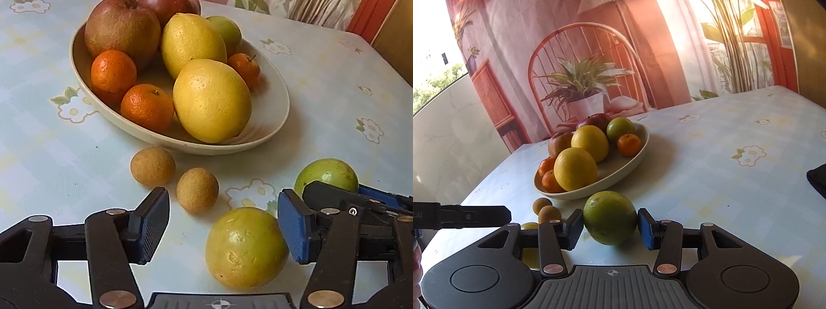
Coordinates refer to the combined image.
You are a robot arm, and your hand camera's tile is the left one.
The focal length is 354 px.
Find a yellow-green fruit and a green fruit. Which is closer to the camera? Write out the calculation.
Yellow-green fruit: at (245, 248), depth: about 16.9 cm
Green fruit: at (325, 175), depth: about 22.7 cm
Depths: 16.9 < 22.7
Closer to the camera: yellow-green fruit
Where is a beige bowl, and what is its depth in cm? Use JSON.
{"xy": [276, 119], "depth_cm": 29.2}
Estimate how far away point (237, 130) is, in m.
0.246
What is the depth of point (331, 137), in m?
0.343
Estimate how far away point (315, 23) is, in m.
0.716
